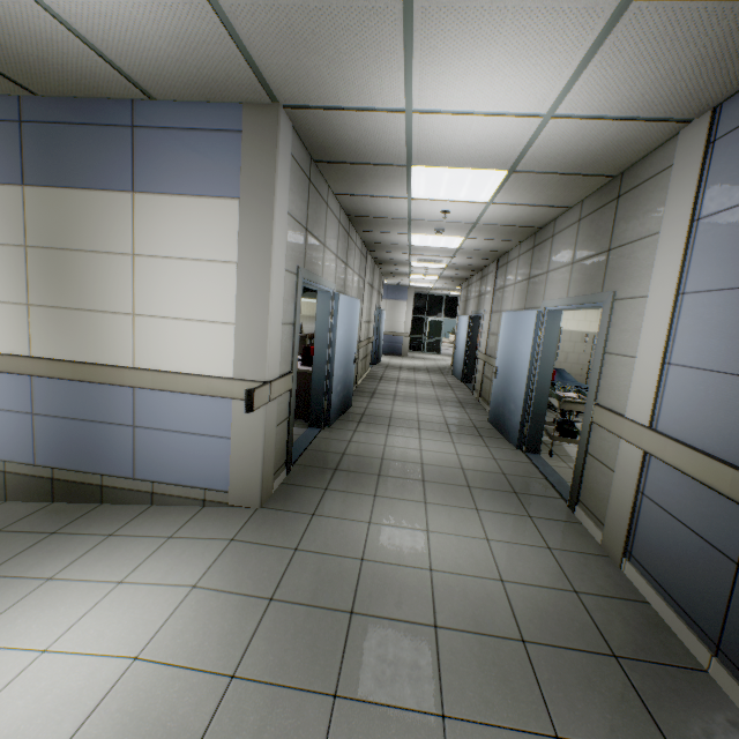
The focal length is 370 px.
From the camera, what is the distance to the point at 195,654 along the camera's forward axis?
1872 mm

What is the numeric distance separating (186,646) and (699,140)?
14.4 ft

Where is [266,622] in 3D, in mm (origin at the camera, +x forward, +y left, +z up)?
(2094, 586, -1436)

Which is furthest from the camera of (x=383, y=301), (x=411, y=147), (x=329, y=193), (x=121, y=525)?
(x=383, y=301)

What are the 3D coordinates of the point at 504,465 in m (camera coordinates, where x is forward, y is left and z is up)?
(4.80, -1.75, -1.25)

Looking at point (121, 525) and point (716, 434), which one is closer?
point (716, 434)

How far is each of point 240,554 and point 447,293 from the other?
18.5m

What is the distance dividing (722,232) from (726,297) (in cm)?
42

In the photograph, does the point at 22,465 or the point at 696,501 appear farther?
the point at 22,465

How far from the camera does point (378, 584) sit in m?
2.47

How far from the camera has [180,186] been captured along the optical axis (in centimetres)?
300

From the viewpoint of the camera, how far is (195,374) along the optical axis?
314 cm

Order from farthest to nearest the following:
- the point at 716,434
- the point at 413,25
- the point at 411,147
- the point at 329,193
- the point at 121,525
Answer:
1. the point at 329,193
2. the point at 411,147
3. the point at 121,525
4. the point at 716,434
5. the point at 413,25

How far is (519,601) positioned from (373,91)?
141 inches

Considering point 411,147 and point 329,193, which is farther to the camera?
point 329,193

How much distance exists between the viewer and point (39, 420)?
3428 mm

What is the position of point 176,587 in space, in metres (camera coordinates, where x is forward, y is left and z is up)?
(2.31, 1.21, -1.36)

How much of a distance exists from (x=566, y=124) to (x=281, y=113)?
7.02 ft

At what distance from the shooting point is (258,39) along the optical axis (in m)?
2.15

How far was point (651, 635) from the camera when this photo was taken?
225cm

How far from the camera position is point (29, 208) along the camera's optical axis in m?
3.16

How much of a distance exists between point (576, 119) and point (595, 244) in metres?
1.57

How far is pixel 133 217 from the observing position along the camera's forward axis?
3.08 meters
